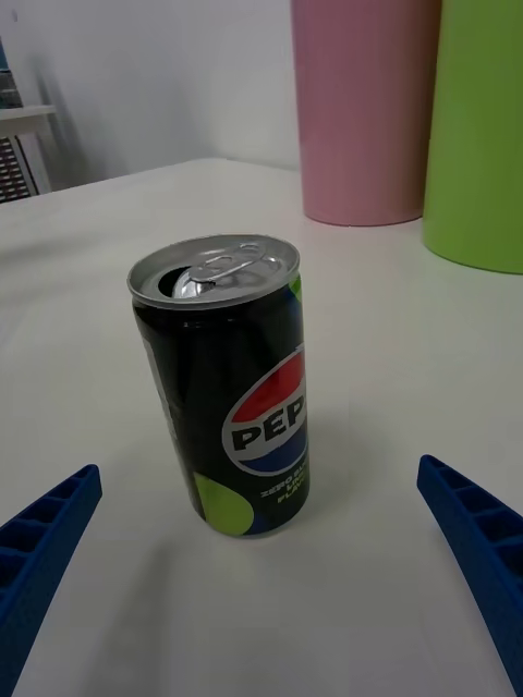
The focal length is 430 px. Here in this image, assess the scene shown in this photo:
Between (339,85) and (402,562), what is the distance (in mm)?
402

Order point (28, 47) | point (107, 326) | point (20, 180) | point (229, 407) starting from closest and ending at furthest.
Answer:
point (229, 407)
point (107, 326)
point (28, 47)
point (20, 180)

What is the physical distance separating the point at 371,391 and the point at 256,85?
0.675m

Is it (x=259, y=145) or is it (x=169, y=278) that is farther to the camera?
(x=259, y=145)

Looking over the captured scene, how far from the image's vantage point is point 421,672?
0.409 feet

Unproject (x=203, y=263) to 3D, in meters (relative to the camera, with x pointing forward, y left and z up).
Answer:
(0.133, 0.017, 0.028)

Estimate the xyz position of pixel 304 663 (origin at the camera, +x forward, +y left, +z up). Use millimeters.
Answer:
(129, -15, -95)

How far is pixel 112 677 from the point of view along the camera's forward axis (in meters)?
0.131

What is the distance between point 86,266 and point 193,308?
0.378m

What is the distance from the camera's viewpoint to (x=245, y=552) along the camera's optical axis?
16.2cm

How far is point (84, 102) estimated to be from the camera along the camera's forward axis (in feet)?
4.696

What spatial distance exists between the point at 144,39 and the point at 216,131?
30.9 centimetres

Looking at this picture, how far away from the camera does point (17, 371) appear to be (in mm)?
286

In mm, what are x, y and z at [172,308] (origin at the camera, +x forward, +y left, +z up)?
(110, 22, 11)

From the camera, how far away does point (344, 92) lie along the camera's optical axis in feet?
1.287

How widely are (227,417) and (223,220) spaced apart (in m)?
0.440

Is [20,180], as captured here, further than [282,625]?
Yes

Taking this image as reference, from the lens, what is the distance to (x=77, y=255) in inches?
18.73

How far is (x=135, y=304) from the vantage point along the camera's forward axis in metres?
0.120

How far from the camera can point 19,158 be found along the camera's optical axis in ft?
8.662

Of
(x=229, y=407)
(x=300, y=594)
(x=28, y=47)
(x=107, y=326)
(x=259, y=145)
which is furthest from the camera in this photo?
(x=28, y=47)

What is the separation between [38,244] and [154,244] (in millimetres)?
164

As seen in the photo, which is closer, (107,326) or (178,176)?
(107,326)
